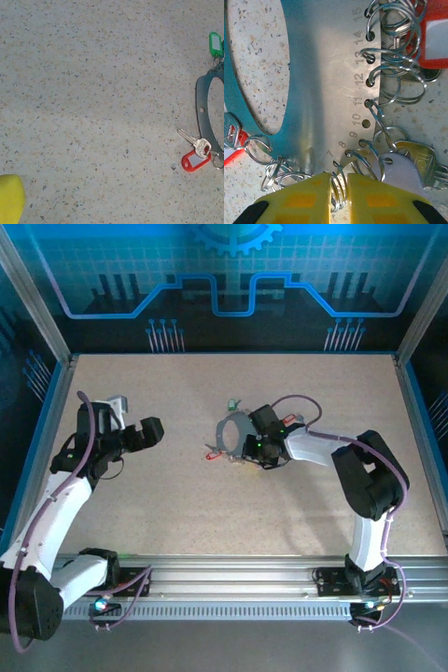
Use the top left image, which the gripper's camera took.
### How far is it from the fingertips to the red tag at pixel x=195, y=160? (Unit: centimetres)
approximately 25.0 centimetres

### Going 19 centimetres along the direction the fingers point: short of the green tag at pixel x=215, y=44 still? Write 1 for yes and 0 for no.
1

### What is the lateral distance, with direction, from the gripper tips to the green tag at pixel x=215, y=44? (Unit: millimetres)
111 millimetres to the right

